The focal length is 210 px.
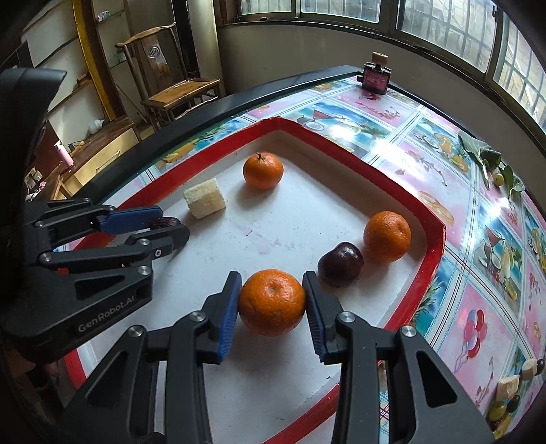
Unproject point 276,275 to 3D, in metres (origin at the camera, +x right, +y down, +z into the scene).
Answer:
(0.003, 0.025, 0.103)

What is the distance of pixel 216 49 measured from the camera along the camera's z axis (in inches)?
48.64

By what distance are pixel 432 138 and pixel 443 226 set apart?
235mm

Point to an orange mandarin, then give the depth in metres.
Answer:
(272,302), 0.092 metres

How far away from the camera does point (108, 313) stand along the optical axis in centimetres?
6.0

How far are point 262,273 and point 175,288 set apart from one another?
7.8 centimetres

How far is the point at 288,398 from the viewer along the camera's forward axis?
0.320 ft

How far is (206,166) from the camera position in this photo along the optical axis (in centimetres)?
19.1

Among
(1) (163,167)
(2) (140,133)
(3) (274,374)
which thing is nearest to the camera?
(3) (274,374)

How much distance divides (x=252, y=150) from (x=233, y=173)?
37 mm

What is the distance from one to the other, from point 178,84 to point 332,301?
5.441 feet

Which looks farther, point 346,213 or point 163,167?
point 163,167

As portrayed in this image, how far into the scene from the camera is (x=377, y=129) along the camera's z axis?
252 mm

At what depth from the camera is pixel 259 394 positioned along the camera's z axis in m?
0.100

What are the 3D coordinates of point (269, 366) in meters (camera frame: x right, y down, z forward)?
(-0.001, 0.089, 0.110)

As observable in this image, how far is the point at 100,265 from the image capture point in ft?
0.251

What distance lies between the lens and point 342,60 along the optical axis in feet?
2.961

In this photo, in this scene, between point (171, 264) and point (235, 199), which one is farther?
point (235, 199)
